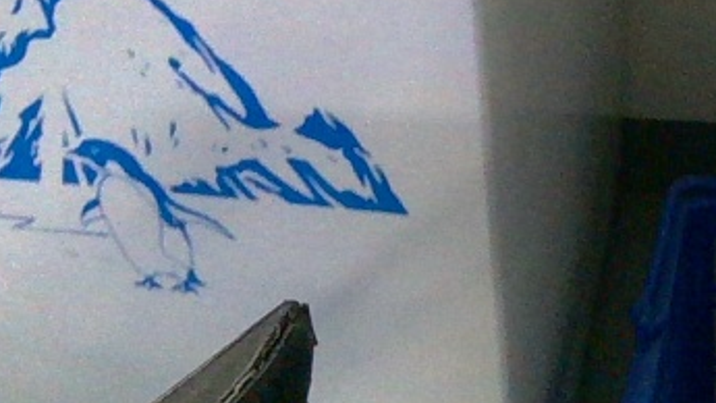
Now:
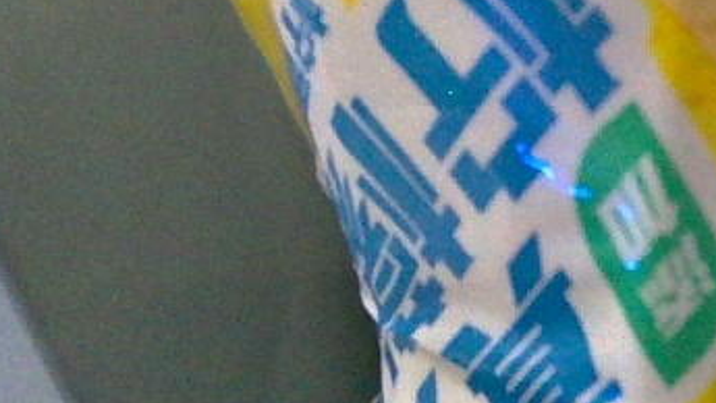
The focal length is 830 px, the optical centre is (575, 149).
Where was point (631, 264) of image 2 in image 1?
out of view
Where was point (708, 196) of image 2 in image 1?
out of view
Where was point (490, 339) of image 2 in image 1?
moved
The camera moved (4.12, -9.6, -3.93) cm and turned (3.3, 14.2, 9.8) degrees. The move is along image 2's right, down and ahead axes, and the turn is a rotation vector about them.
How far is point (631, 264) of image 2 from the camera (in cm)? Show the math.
Same point in image 1: out of view, so can't triangulate
Estimated depth ~ 6.0 cm
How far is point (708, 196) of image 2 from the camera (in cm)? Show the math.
Same point in image 1: out of view, so can't triangulate
Estimated depth ~ 5.9 cm
